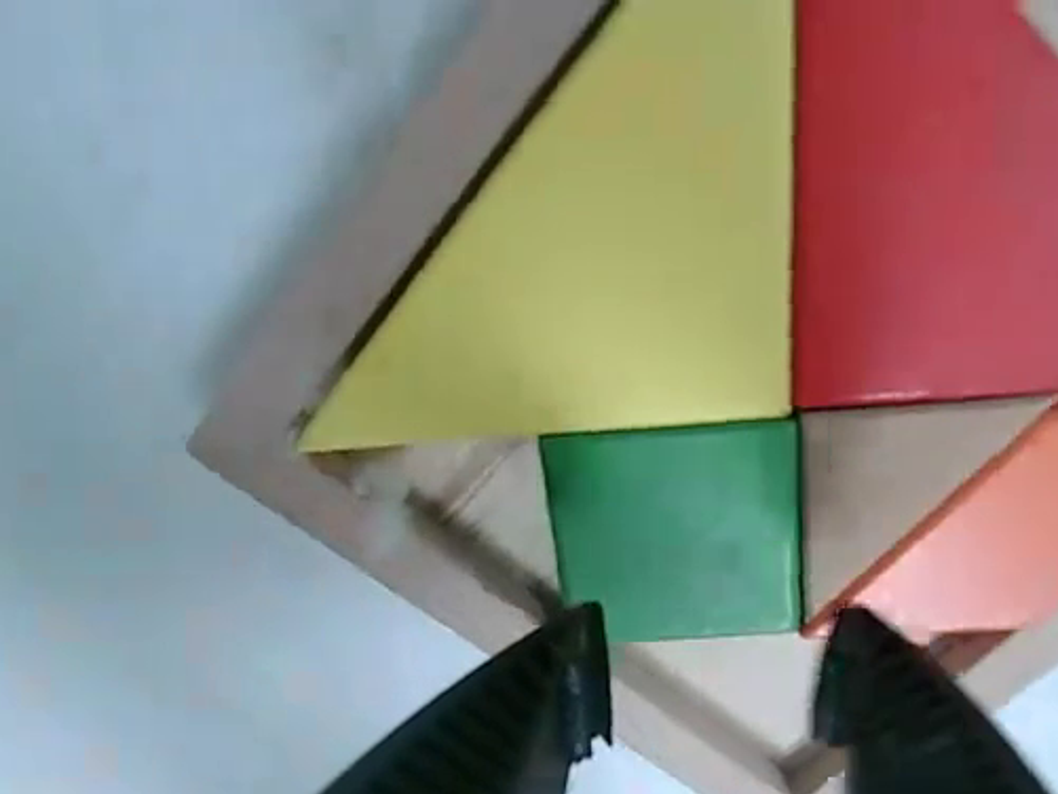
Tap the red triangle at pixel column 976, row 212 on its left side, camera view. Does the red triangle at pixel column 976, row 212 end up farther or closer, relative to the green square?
farther
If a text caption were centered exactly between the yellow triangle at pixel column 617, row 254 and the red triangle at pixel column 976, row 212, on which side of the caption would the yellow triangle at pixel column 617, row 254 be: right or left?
left
